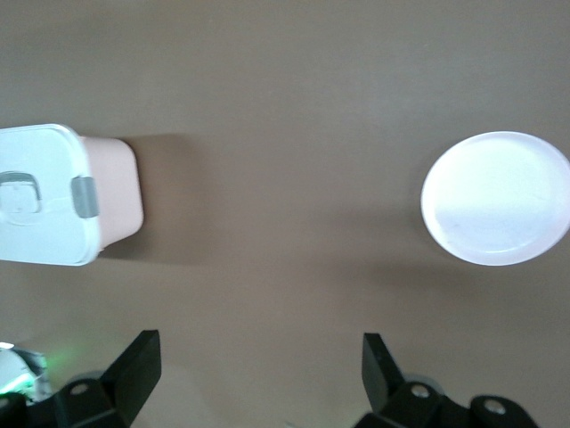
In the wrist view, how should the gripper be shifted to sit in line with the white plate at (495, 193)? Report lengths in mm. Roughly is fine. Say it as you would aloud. Three hundred two millimetres right, fifty-three millimetres up.
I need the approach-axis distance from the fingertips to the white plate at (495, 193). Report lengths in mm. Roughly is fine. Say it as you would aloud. Three hundred fifteen millimetres.
